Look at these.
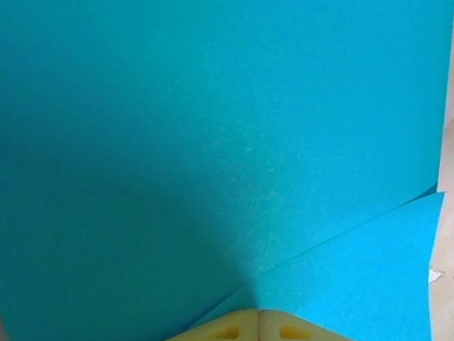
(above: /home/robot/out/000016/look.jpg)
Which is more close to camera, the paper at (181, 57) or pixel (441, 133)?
The paper at (181, 57).
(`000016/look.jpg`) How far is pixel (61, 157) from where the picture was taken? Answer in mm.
65 millimetres.
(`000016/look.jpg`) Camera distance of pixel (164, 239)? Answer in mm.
78 millimetres.
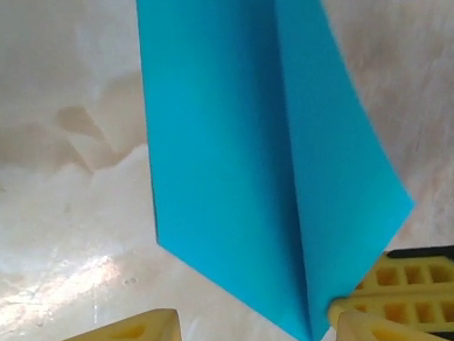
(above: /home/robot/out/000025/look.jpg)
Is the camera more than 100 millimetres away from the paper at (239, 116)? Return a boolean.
True
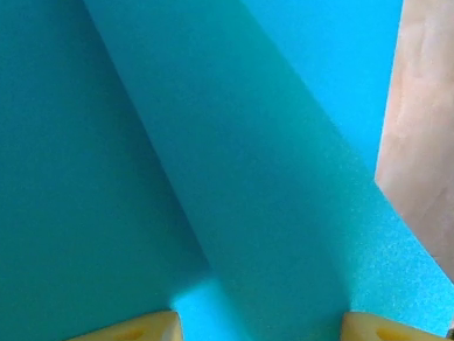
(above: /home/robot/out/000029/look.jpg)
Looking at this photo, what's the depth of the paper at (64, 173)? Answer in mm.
70 millimetres.
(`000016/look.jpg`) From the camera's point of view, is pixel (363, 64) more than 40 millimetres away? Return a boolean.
True
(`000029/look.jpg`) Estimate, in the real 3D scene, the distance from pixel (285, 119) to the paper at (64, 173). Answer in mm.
35 millimetres.
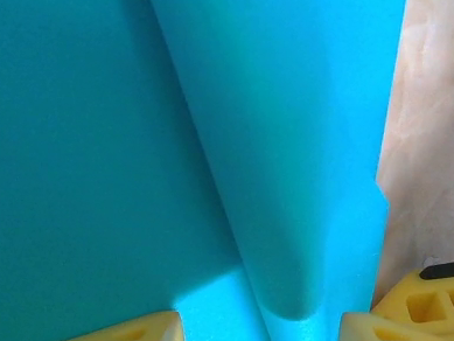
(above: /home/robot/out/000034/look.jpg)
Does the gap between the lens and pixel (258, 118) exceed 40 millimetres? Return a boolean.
True
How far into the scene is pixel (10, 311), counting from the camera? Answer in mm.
71 millimetres.
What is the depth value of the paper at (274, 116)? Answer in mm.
71 millimetres.
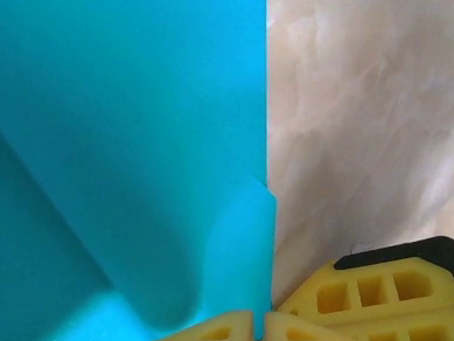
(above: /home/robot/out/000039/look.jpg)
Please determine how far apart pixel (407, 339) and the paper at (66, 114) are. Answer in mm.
101 millimetres.
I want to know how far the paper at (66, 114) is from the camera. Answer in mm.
84 millimetres.
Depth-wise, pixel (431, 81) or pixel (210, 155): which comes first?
Pixel (210, 155).
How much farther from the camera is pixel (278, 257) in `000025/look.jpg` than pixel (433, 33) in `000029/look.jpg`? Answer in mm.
90 millimetres.
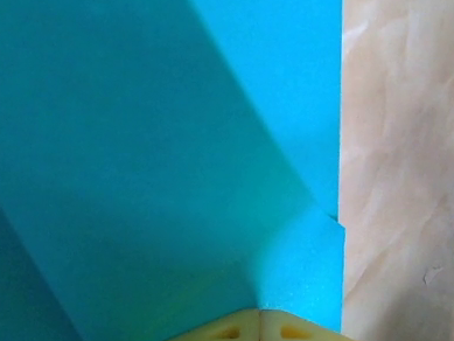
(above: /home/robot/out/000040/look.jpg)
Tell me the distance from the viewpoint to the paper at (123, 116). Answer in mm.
61 millimetres.
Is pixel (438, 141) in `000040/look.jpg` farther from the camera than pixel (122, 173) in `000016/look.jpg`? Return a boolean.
True
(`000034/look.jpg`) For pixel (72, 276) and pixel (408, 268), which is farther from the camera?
Pixel (408, 268).
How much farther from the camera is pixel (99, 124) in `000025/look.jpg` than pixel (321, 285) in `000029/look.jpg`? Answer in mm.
52 millimetres.
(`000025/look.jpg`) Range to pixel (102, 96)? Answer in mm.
137 millimetres.
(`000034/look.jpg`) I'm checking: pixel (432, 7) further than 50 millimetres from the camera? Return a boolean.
True
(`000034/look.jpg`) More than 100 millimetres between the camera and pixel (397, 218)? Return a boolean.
True
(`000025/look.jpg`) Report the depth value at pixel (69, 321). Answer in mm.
141 millimetres.
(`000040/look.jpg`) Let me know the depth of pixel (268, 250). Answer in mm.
89 millimetres.
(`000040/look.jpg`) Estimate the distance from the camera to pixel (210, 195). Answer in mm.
75 millimetres.
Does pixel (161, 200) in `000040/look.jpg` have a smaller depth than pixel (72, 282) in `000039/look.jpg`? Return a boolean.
True
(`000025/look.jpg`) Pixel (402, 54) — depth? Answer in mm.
296 millimetres.
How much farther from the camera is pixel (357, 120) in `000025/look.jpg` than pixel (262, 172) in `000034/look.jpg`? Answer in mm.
79 millimetres.
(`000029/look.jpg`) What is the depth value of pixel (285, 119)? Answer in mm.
75 millimetres.
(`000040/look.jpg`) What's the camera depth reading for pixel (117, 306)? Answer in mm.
69 millimetres.
